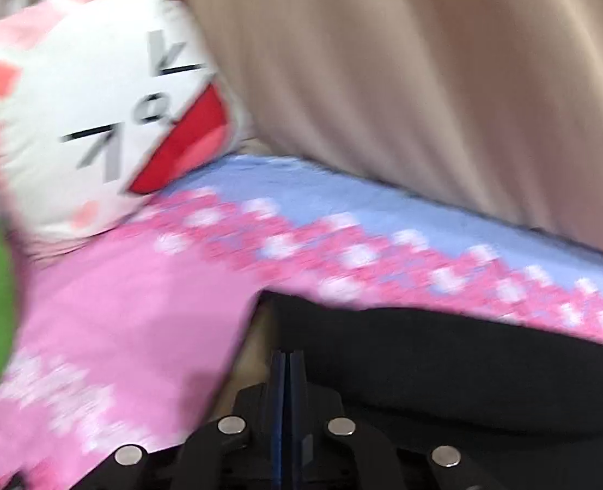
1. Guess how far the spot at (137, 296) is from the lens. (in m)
0.319
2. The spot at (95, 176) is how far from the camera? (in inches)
13.8
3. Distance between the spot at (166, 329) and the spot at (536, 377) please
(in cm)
34.9
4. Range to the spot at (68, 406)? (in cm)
21.4
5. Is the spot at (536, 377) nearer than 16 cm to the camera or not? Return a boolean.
false
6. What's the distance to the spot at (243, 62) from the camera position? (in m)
0.422
